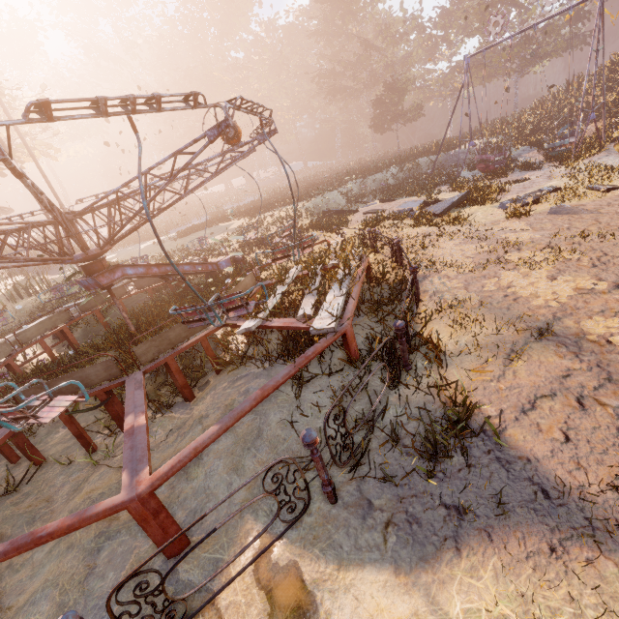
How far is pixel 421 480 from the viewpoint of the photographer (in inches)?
120

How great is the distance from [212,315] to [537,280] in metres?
5.51

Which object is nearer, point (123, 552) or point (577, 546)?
point (577, 546)

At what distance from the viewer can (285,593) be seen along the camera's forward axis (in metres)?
2.63

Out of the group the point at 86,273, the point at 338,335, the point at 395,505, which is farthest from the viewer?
the point at 86,273

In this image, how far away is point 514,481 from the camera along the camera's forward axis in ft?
8.80

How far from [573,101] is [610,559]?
116 ft

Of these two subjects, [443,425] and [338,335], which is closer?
[443,425]

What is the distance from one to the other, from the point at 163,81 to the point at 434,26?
44209 mm

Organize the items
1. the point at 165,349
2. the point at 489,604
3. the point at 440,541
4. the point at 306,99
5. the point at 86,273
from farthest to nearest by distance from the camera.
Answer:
the point at 306,99 > the point at 86,273 > the point at 165,349 > the point at 440,541 > the point at 489,604

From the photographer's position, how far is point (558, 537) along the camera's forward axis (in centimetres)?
226

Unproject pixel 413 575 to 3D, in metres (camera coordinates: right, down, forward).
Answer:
(0.82, 2.11, 2.45)

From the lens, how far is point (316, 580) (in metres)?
2.64

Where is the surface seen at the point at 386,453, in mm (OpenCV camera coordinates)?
(843, 1575, 3395)

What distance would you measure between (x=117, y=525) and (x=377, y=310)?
4.99 m

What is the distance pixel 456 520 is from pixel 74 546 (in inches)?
166

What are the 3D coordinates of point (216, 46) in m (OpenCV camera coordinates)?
(-17.05, -47.96, 56.53)

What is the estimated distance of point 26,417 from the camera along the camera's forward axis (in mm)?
3113

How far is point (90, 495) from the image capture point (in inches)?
168

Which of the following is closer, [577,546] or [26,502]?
[577,546]

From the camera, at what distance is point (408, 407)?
3.80 m

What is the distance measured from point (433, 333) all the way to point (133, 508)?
14.5ft

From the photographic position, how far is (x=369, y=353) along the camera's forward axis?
4.89 metres
